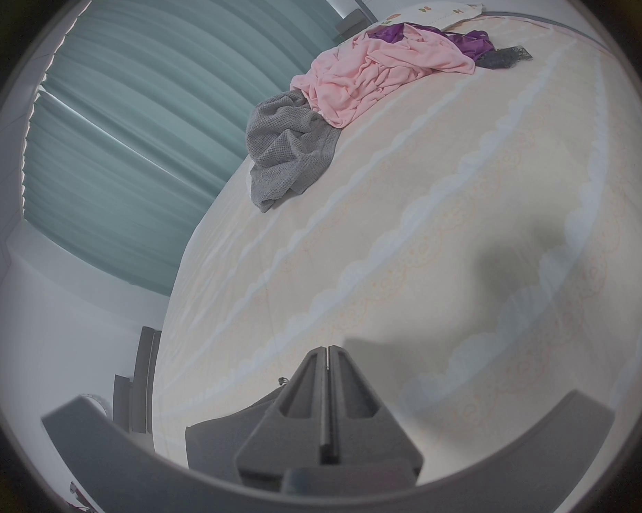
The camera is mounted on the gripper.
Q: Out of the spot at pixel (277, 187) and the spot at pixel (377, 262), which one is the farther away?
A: The spot at pixel (277, 187)
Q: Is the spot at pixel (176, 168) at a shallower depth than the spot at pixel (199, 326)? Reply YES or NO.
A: NO
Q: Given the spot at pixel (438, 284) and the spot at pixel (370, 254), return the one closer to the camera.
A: The spot at pixel (438, 284)
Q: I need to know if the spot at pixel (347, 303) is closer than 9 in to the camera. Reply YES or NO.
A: YES
